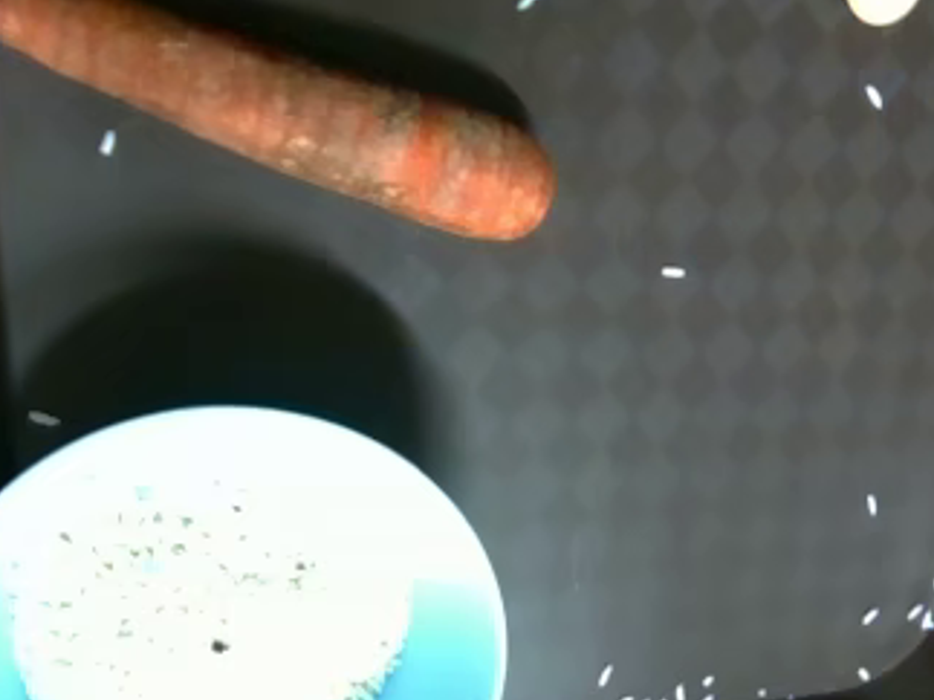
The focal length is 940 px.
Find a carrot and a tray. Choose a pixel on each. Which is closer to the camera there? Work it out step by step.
Carrot: pixel (391, 146), depth: about 19.1 cm
Tray: pixel (666, 420), depth: about 25.3 cm
Depths: 19.1 < 25.3
Closer to the camera: carrot
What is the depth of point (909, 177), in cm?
25.1
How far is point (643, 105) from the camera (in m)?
0.227
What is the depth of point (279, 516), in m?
0.217
